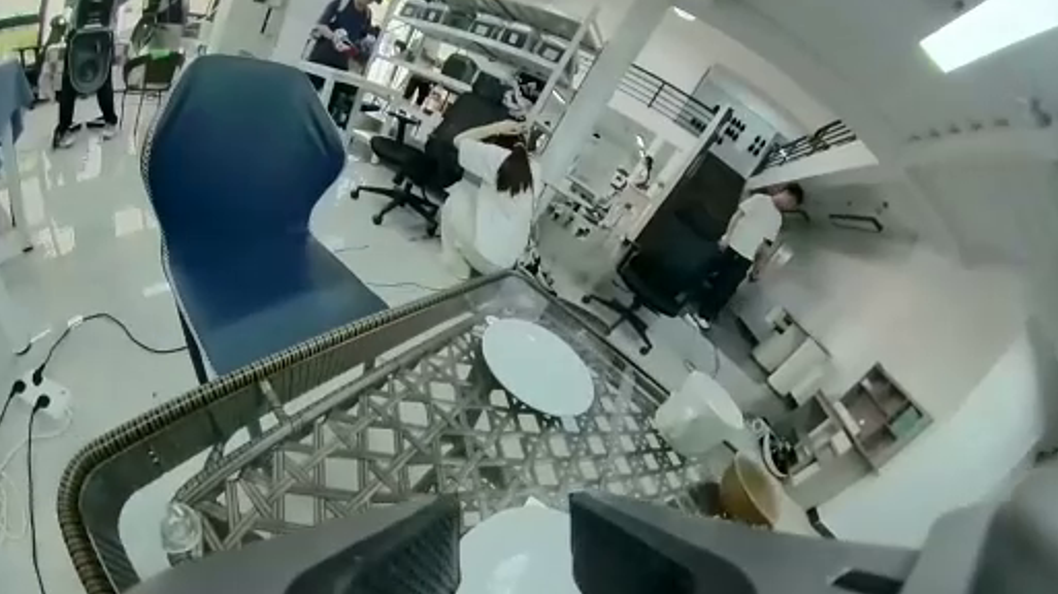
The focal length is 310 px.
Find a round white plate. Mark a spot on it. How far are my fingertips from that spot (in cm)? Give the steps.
Where the fingertips would meet: pixel (532, 484), depth: about 11.0 cm
Round white plate: pixel (531, 359), depth: about 38.9 cm
Ahead = object depth - fingertip depth = 38.9 - 11.0 = 27.9 cm
Right of the fingertips: about 1.8 cm
Down from the fingertips: about -3.0 cm
Total distance = sqrt(ahead^2 + right^2 + down^2) = sqrt(27.9^2 + 1.8^2 + (-3.0)^2) = 28.1 cm
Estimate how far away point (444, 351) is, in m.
0.345
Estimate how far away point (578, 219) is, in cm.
333.5
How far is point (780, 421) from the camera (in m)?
2.510
